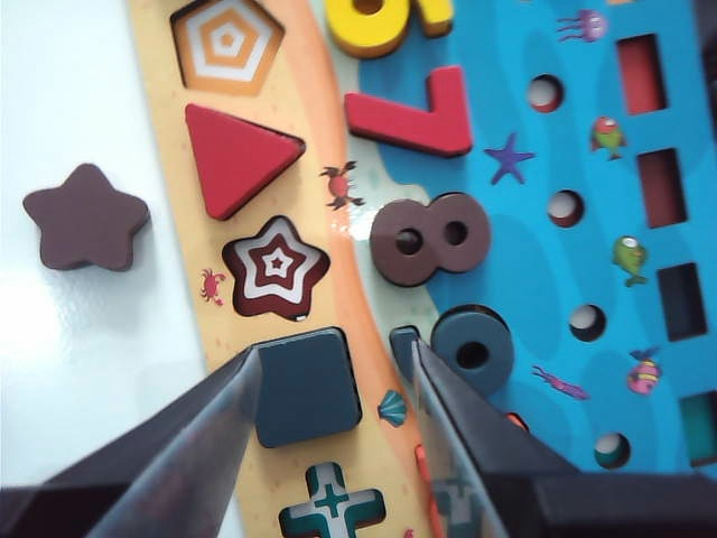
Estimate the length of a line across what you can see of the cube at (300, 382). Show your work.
Actual size ≈ 3.2 cm
Opposite edges: (290, 336), (312, 438)
Apparent size = √((312 − 290)² + (438 − 336)²) = 104 px
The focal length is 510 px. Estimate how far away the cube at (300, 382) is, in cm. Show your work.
Depth = focal length × actual size / apparent size = 510 × 3.2 / 104 = 15.7 cm
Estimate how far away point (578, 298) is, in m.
0.16
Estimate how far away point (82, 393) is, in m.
0.15
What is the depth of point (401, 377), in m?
0.16
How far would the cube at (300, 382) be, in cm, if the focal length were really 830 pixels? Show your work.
Depth = focal length × actual size / apparent size = 830 × 3.2 / 104 = 25.5 cm
